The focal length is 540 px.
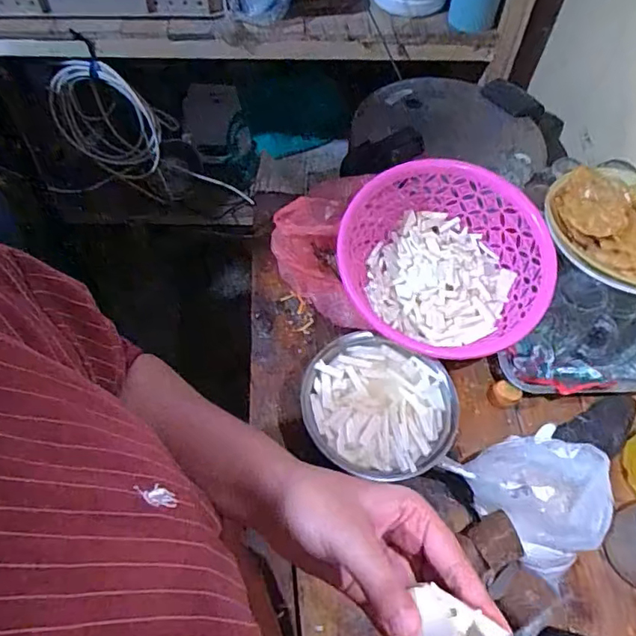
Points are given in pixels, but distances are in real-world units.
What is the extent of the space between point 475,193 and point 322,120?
1062 millimetres

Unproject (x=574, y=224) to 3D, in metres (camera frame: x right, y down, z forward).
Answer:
(0.309, -0.113, 0.661)

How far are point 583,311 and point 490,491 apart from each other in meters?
0.244

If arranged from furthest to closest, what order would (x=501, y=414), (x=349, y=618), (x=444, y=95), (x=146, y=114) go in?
(x=146, y=114)
(x=444, y=95)
(x=501, y=414)
(x=349, y=618)

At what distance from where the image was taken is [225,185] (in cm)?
166.8

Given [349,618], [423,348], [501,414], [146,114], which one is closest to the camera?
[349,618]

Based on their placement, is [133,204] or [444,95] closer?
[444,95]

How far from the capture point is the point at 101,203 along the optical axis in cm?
166.5

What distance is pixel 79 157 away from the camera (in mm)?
1536

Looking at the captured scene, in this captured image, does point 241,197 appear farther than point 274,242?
Yes

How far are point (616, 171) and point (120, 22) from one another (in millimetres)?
1102

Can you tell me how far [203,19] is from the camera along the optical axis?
124.0 centimetres

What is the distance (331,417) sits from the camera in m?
0.611

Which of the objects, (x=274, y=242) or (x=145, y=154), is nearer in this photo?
(x=274, y=242)

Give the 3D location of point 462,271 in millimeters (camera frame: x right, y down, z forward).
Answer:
(187, -61, 711)

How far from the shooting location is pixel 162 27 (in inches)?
48.92

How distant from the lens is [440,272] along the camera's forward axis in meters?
0.708

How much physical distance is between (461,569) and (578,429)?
0.449 m

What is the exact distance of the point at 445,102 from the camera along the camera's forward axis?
1.097m

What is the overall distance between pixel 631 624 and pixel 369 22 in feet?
3.939

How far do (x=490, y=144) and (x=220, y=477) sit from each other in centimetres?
99.5

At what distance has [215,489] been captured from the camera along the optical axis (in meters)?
0.347

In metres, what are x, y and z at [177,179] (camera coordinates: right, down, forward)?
(-0.426, -0.421, 1.643)
